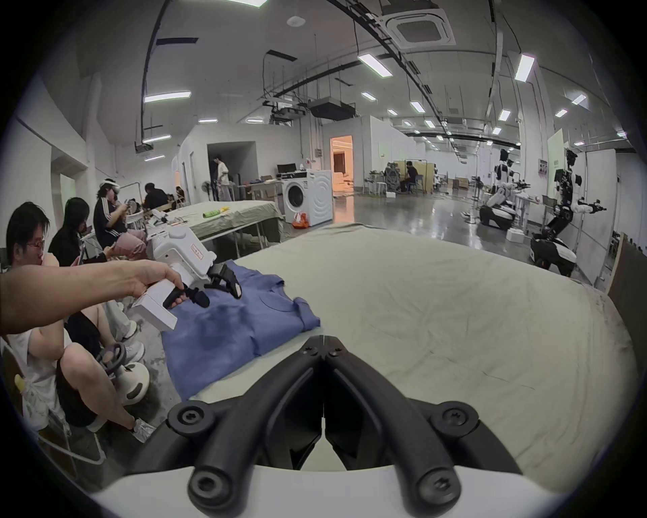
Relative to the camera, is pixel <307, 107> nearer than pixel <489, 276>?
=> No
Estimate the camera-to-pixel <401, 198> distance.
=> 5.59 m
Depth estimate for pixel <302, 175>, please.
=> 2.58 m
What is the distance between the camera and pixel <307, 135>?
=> 6.84 m
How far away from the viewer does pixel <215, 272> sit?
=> 0.37 m
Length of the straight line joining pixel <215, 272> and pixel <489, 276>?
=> 0.89 m
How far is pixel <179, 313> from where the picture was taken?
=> 0.42 m
